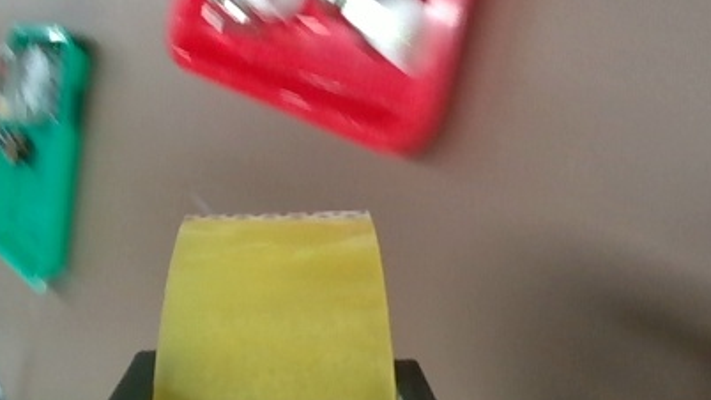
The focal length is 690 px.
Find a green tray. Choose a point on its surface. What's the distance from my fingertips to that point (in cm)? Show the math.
Where the fingertips would meet: pixel (284, 392), depth: about 16.4 cm
Green tray: pixel (45, 64), depth: about 86.1 cm
Ahead = object depth - fingertip depth = 86.1 - 16.4 = 69.7 cm
Right of the fingertips: about -34.9 cm
Down from the fingertips: about -15.8 cm
Straight-line distance = sqrt(ahead^2 + right^2 + down^2) = sqrt(69.7^2 + (-34.9)^2 + (-15.8)^2) = 79.5 cm
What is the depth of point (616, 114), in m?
0.328
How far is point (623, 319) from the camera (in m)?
0.320
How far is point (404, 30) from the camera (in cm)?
39.0
